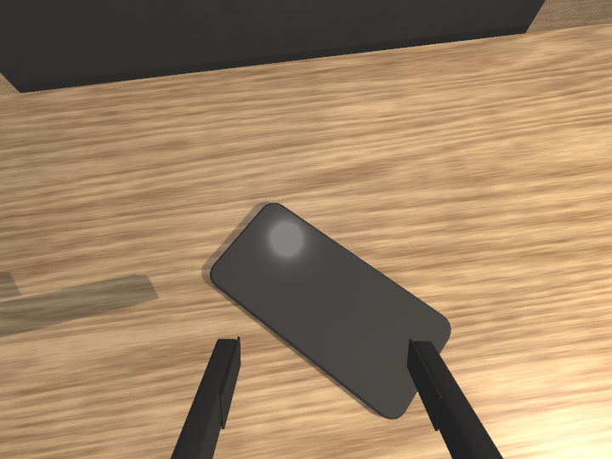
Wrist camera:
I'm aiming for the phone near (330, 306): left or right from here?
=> right
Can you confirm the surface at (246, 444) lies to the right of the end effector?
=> nope
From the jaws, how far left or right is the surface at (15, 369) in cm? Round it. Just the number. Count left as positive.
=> 20
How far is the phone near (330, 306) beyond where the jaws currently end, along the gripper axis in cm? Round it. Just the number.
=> 12
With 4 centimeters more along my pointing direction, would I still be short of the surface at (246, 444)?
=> yep
